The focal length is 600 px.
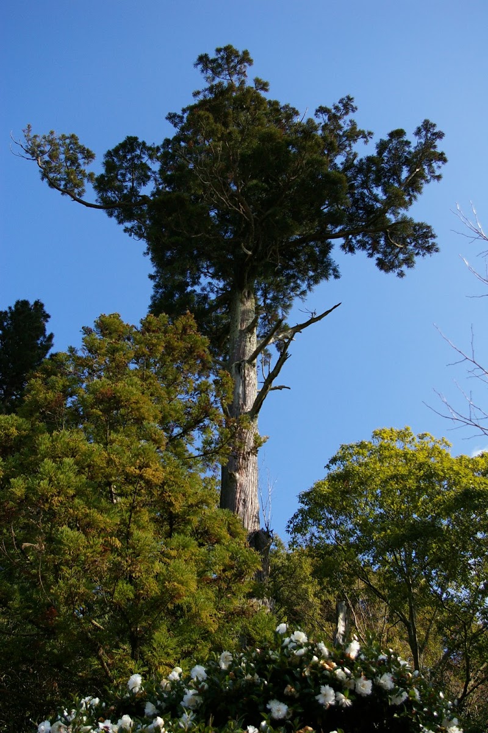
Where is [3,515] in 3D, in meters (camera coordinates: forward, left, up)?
(4.06, 1.62, -1.01)

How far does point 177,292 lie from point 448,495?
5826 millimetres

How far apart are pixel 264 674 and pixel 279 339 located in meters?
7.27

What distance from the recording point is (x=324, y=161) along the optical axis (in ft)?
32.0

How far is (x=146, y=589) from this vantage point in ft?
12.9

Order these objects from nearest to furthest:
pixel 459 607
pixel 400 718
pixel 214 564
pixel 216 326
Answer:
pixel 400 718 → pixel 214 564 → pixel 459 607 → pixel 216 326

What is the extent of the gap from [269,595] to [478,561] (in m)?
4.17

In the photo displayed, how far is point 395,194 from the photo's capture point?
34.9 ft

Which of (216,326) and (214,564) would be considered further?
(216,326)

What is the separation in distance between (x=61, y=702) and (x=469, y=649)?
6668 mm

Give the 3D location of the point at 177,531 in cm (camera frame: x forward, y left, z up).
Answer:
(475, 53, -131)

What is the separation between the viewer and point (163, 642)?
398 centimetres

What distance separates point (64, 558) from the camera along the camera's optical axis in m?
3.68

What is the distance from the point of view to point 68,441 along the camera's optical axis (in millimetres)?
4379

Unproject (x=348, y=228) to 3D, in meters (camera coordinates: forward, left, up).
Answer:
(11.31, -1.96, 2.59)

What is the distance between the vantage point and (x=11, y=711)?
187 inches

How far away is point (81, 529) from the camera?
3.95m

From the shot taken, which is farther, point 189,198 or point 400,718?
point 189,198

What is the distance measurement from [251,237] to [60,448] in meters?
6.90

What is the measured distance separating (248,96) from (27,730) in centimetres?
1066

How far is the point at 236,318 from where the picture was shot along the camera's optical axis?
32.7 feet

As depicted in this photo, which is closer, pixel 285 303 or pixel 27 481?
pixel 27 481

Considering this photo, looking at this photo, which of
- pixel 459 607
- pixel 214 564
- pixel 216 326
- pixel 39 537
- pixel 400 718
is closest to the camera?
pixel 400 718
